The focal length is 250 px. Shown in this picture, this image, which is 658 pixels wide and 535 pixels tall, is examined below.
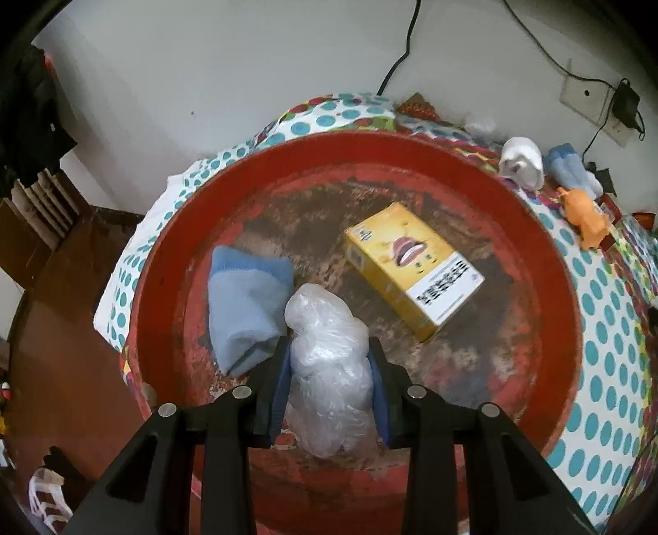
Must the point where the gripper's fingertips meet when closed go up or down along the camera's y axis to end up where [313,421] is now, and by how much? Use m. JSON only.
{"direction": "down", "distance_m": 0.025}

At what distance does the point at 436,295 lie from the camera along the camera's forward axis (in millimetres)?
138

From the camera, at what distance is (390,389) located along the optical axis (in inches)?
3.17

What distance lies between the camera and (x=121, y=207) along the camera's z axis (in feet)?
3.633

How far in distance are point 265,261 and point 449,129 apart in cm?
34.8

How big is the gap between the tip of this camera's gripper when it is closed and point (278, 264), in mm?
62

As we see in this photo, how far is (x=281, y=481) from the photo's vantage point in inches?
4.45

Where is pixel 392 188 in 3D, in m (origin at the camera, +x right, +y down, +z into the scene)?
(0.064, -0.090, 0.233)

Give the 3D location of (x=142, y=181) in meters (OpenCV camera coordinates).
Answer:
(-0.783, -0.412, 0.798)

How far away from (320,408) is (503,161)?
1.037 feet

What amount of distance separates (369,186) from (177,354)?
225 millimetres

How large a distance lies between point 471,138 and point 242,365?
405mm

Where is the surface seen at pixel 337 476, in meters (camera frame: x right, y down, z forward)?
(0.005, 0.114, 0.114)

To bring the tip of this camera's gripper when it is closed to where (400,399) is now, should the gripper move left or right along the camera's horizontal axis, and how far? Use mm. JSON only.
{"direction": "right", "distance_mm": 24}

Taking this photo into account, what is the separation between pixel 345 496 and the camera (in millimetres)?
106

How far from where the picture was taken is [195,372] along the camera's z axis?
0.497ft

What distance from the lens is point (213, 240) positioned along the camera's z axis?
0.697 ft

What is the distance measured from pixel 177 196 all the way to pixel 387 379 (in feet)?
2.020

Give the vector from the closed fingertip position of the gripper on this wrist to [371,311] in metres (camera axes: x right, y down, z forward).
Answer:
(0.030, -0.013, 0.038)

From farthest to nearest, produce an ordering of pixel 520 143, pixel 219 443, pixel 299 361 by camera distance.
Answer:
pixel 520 143 > pixel 299 361 > pixel 219 443

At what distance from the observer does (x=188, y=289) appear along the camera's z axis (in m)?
0.187

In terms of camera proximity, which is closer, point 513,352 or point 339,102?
point 513,352

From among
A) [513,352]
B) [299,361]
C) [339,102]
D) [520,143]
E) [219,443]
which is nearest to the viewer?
[219,443]

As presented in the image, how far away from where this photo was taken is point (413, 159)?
23.1 cm

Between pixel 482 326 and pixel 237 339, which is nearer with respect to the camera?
pixel 237 339

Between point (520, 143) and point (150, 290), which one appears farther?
point (520, 143)

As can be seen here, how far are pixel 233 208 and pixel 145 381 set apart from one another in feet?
0.572
